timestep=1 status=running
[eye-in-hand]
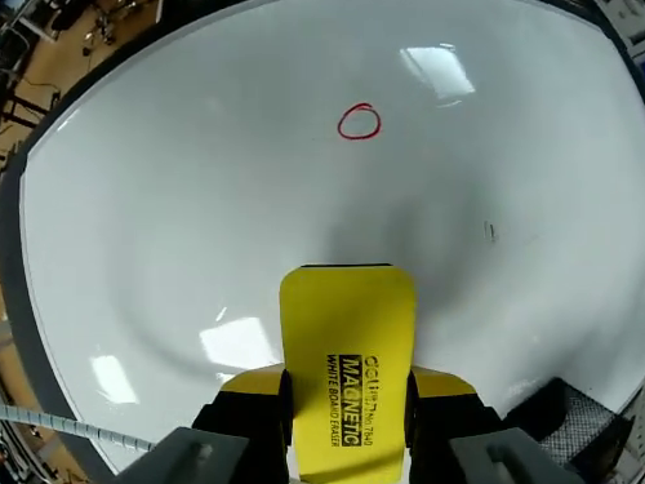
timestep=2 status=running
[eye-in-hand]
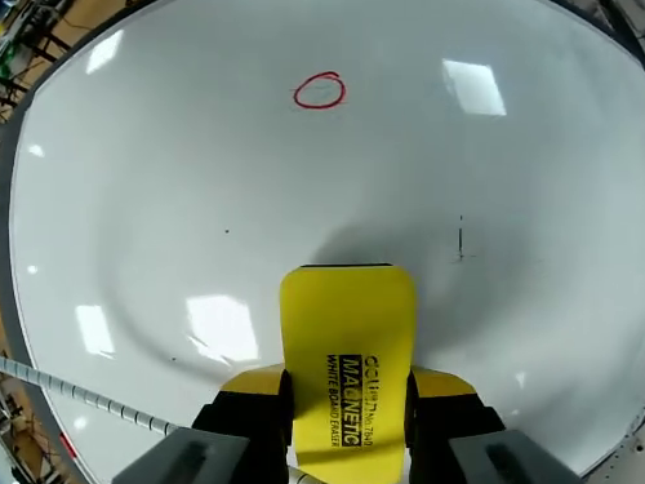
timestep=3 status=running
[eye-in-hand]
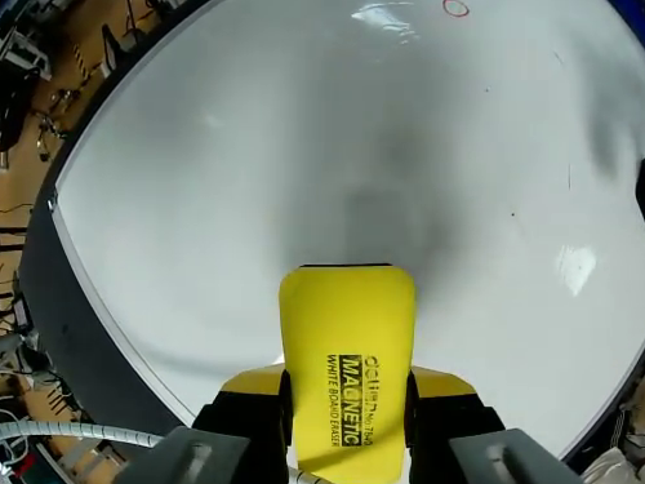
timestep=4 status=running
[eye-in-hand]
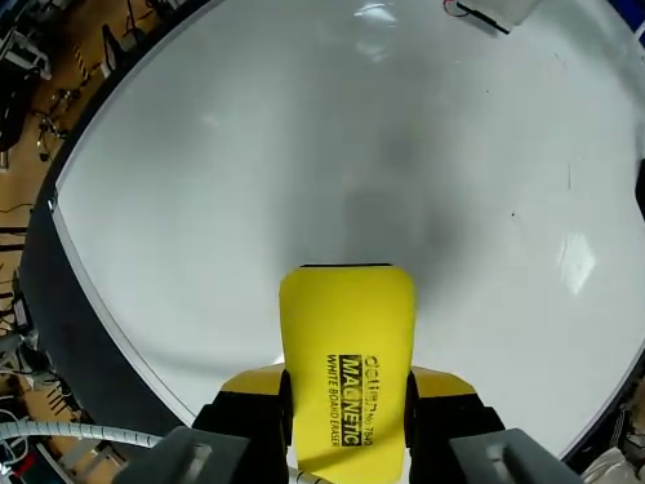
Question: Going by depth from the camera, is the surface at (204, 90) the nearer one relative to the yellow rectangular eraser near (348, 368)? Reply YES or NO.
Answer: NO

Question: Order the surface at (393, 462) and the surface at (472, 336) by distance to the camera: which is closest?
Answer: surface at (393, 462)

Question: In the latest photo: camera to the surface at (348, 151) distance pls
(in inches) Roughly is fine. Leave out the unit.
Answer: 6

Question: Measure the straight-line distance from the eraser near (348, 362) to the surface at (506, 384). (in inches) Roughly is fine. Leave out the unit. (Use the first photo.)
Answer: 6

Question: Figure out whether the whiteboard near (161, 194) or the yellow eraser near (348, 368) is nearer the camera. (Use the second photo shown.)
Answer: yellow eraser

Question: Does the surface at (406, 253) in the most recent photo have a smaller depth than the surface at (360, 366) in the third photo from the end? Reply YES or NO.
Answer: NO

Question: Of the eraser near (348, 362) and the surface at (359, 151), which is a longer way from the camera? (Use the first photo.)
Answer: surface at (359, 151)

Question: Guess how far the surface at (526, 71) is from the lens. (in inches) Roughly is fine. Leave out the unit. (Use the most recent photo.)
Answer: 5

